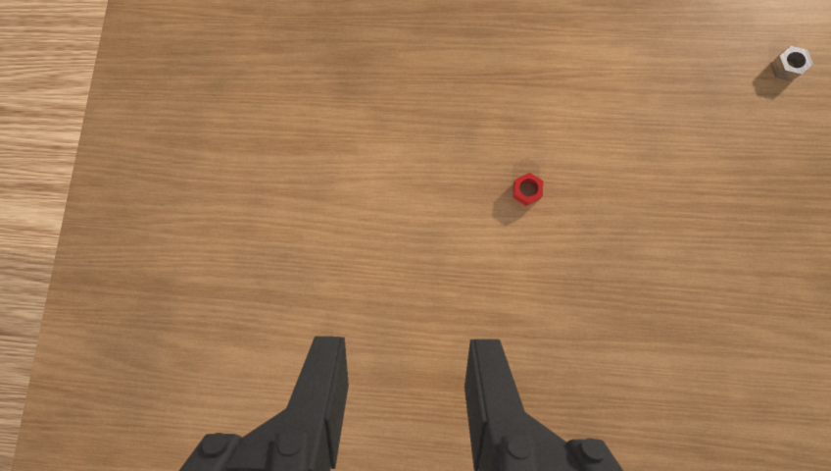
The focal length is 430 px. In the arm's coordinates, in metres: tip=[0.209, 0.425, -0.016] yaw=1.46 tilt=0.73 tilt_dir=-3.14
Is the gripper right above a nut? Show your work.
Nut: at (534, 183)
Spot straight below the gripper: (424, 342)
Offset right in the picture: about 0.052 m
Offset up in the picture: about 0.074 m
Picture right, in the arm's axes = (cos(yaw), sin(yaw)) = (cos(1.46), sin(1.46)) = (0.111, 0.994)
Picture up, in the arm's axes = (-sin(yaw), cos(yaw)) = (-0.994, 0.111)
Move = offset right * picture right + offset up * picture up = 0.052 * (0.111, 0.994) + 0.074 * (-0.994, 0.111) = (-0.068, 0.060) m
Goal = tip + move = (0.209, 0.425) + (-0.068, 0.060) = (0.141, 0.485) m
Length of the move = sqrt((-0.068)^2 + 0.060^2) = 0.091 m
Lined up (within 0.02 m)? 0.091 >= 0.02, so no
